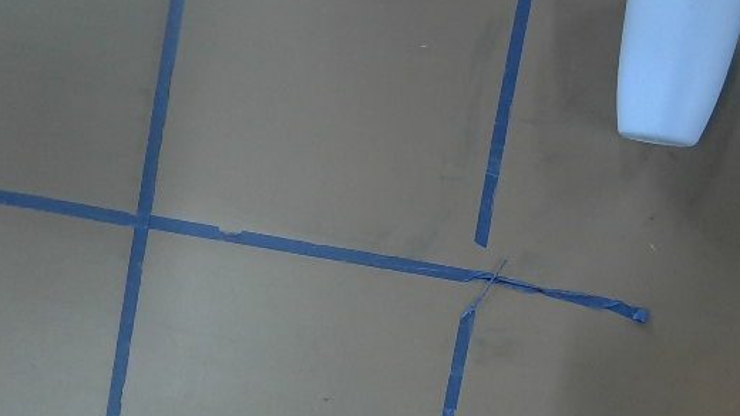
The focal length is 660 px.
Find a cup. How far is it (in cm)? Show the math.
Position in the image: (686, 9)
Edge pixels: (622, 45), (730, 61)
Size in pixels = sqrt((730 - 622)^2 + (61 - 45)^2) = 109 px
True size ≈ 7.1 cm
Distance = focal length * true size / size in pixels = 660 * 7.1 / 109 = 43.0 cm
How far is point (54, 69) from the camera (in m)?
0.468
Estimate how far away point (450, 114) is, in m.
0.487
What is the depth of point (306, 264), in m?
0.490
